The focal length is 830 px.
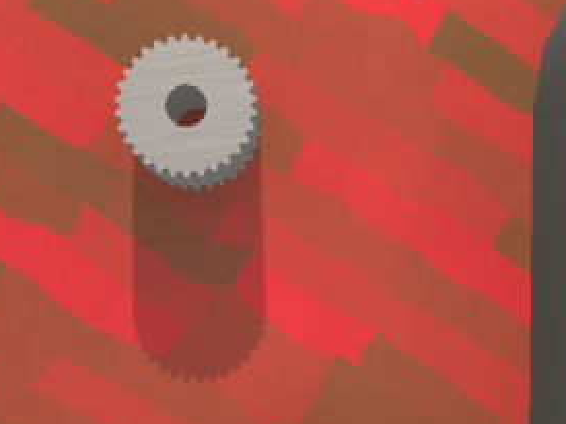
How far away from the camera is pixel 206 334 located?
0.20 meters

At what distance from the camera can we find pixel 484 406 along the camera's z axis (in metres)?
0.19

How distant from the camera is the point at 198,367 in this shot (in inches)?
7.63

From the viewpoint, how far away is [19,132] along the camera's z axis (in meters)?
0.20

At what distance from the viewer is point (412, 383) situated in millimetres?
193

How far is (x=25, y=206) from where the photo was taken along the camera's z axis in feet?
0.65

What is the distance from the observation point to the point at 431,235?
0.647ft

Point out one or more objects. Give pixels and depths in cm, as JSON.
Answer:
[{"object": "gear", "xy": [182, 91], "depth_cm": 18.4}]

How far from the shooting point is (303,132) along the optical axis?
0.20m
